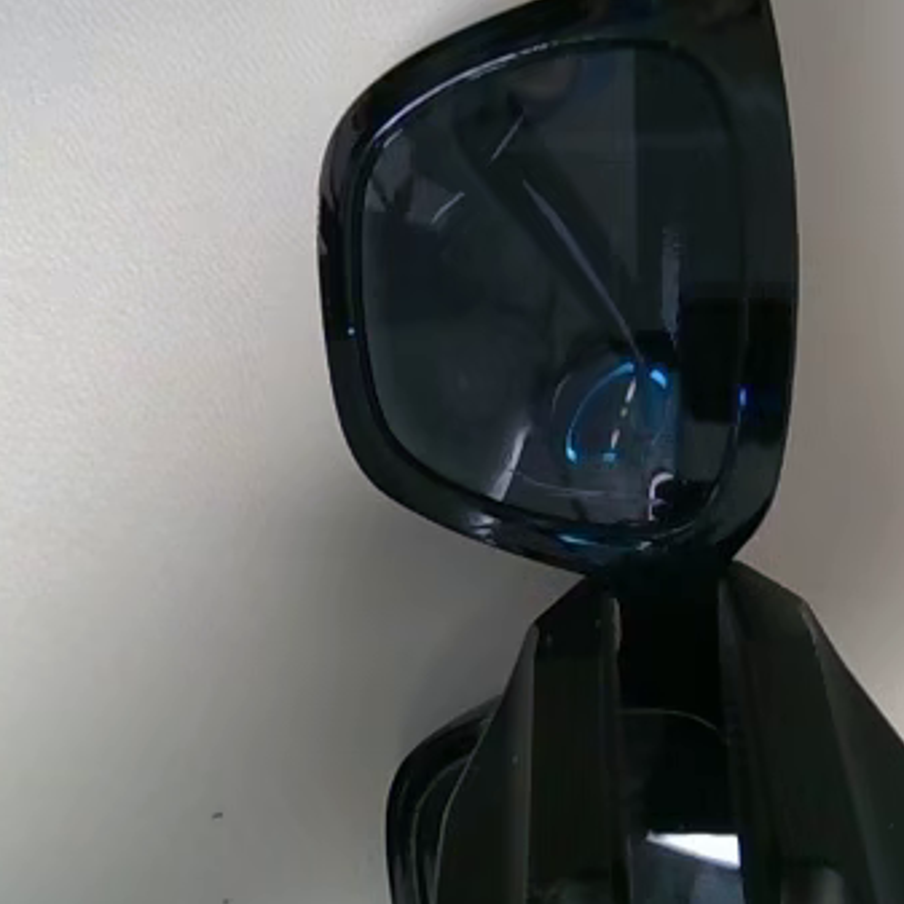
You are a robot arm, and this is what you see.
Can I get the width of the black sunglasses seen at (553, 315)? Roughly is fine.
5 cm

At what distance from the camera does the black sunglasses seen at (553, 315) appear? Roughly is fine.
12 cm

